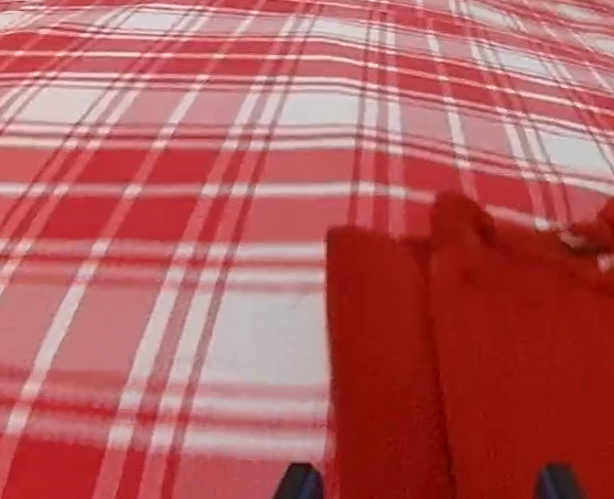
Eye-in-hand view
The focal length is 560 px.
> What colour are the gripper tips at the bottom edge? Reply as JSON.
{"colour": "black"}
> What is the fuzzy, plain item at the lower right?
A piece of knitted-looking fabric
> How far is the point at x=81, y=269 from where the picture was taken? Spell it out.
Nine inches.
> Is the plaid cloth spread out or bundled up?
The plaid cloth is spread out.
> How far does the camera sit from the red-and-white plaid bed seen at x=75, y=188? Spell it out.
Ten inches.
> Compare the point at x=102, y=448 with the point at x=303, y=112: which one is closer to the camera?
The point at x=102, y=448.
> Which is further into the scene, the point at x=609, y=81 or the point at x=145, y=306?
The point at x=609, y=81.
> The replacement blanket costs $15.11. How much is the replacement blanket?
The replacement blanket costs $15.11.
